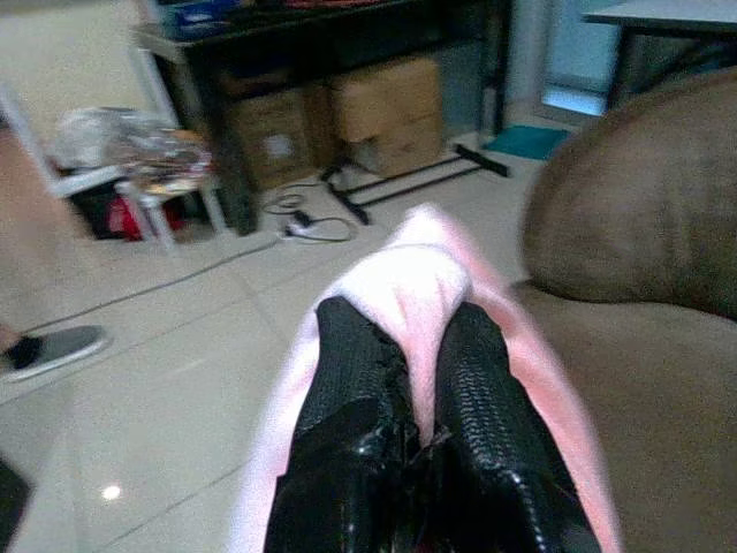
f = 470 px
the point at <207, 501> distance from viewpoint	94.5cm
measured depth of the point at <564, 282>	72.1cm
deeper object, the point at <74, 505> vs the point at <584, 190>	The point at <74, 505>
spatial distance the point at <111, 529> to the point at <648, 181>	113.5cm
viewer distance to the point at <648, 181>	64.6cm
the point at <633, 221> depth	66.3cm
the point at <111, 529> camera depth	92.5cm
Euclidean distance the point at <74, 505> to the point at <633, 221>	117.6cm
